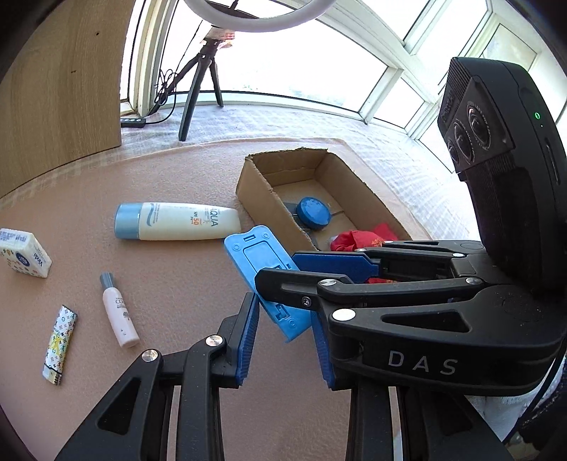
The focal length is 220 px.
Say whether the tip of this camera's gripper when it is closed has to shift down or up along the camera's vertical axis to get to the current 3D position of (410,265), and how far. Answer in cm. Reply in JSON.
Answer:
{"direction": "up", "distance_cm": 2.1}

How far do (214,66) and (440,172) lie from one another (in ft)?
4.492

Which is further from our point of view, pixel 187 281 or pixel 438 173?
pixel 438 173

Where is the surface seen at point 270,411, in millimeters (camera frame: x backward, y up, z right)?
(-155, -154, -13)

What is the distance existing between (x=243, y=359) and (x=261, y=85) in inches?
25.72

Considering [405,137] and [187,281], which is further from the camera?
[405,137]

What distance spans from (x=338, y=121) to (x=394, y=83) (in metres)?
0.384

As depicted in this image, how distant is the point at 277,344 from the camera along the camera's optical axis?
0.647 ft

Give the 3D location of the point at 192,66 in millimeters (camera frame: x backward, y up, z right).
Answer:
(-276, 321, -169)

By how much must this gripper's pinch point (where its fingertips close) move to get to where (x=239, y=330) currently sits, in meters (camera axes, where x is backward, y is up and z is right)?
(0.049, -0.001, -0.018)

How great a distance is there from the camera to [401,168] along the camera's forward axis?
66.0 centimetres

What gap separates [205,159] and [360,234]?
0.253 m

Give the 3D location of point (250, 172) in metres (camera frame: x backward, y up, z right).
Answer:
(-0.238, 0.079, -0.040)

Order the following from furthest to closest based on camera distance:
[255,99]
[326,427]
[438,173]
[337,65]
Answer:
[438,173]
[337,65]
[255,99]
[326,427]

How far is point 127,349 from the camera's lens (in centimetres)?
13.8

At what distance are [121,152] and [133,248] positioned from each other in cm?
19.3

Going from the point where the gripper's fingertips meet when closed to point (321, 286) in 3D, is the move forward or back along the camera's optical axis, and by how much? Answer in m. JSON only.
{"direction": "back", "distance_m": 0.050}

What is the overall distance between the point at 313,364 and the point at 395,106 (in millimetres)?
1312

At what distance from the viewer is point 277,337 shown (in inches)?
7.94

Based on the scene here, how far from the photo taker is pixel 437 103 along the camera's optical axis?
1.016 metres

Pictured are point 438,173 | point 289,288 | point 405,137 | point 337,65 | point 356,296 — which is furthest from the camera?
point 405,137

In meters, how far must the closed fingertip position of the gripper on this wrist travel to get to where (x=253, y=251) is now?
0.034

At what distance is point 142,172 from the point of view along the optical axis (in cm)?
24.9

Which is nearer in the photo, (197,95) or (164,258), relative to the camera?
(164,258)

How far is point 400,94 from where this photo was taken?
869mm

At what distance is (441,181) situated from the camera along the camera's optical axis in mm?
923

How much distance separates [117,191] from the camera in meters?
0.217
